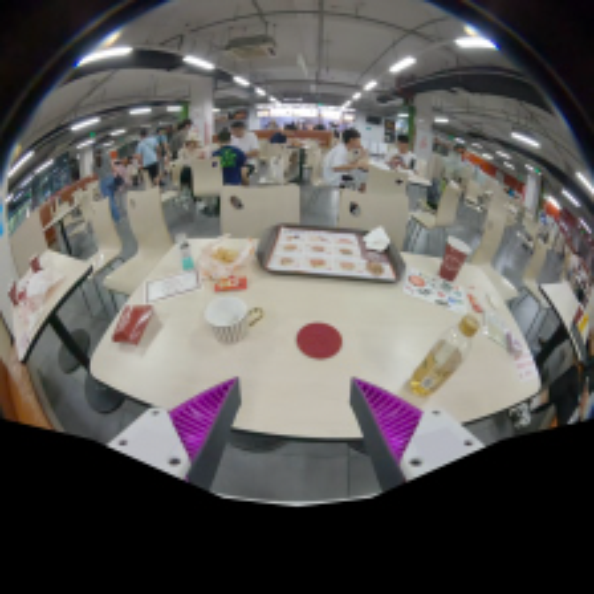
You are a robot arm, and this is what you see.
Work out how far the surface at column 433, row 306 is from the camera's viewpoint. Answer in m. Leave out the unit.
0.53
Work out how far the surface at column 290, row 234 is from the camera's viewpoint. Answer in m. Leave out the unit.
0.77
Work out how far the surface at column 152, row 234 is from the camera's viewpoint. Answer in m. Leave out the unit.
1.16
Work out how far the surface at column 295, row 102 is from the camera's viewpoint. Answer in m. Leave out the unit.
5.13
